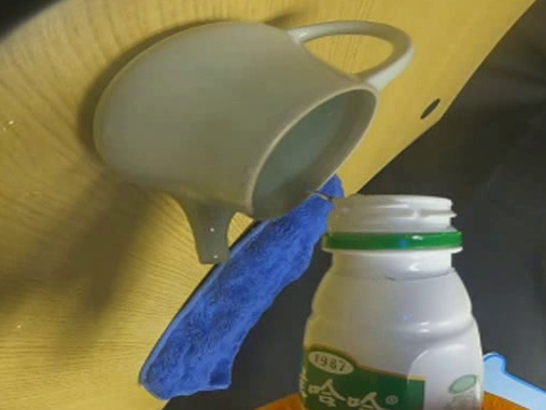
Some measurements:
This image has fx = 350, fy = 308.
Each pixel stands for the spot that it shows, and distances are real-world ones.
**How far is the spot at <415, 232> from the spot at <357, 359>? A rough figure will do. Spell it out.**
four centimetres

**Seen from the camera, which is farther off, the spot at <484, 228> or the spot at <381, 354>?**
the spot at <484, 228>

**Checking: how far is the spot at <371, 297> from the spot at <381, 205>? A rough figure will do. Spell it out.**
three centimetres

**quick q: the spot at <371, 297> farther from cam than the spot at <115, 310>? Reply YES or NO.**
NO

